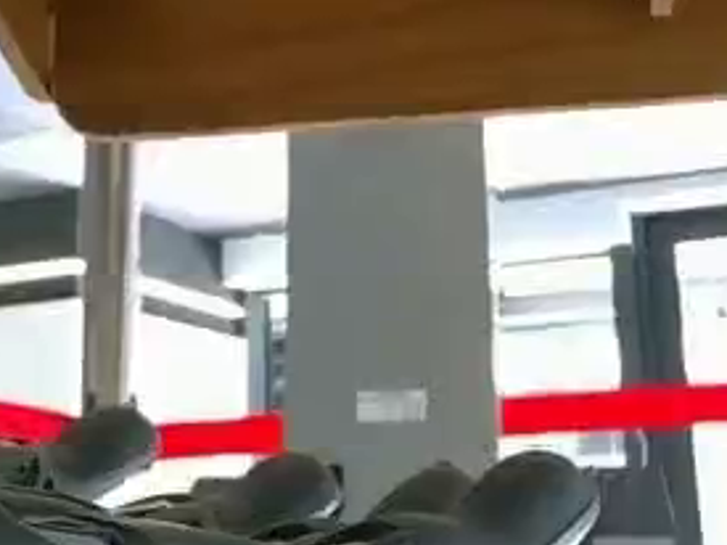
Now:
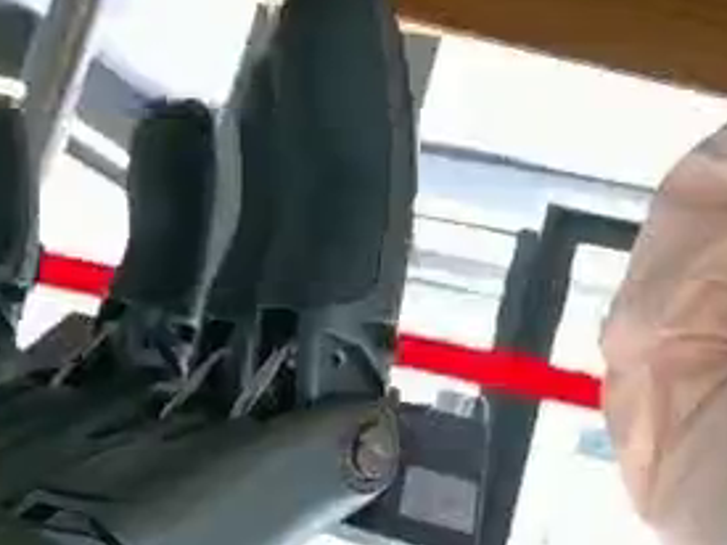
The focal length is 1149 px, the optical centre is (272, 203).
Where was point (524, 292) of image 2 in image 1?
[636, 309]
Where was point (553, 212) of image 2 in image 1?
[638, 220]
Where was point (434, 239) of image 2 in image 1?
[520, 284]
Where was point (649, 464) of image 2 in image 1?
out of view
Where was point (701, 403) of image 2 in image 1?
out of view
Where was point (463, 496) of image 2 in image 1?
out of view
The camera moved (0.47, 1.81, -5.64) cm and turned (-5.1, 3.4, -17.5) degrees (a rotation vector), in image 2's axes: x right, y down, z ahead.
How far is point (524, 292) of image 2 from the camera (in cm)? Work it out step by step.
Same point in image 1: (636, 309)
Lens distortion: small
Corrected for the turn = (636, 309) rotated by (5.1, -3.4, 17.5) degrees = (529, 299)
Shift in y = 299 - 292 = 7 px, too small to triangulate
Depth ≈ 365.1 cm
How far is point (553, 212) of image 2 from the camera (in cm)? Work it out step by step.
Same point in image 1: (638, 220)
Lens distortion: small
Corrected for the turn = (638, 220) rotated by (5.1, -3.4, 17.5) degrees = (559, 217)
Shift in x = 559 - 553 = 6 px, too small to triangulate
Depth ≈ 368.3 cm
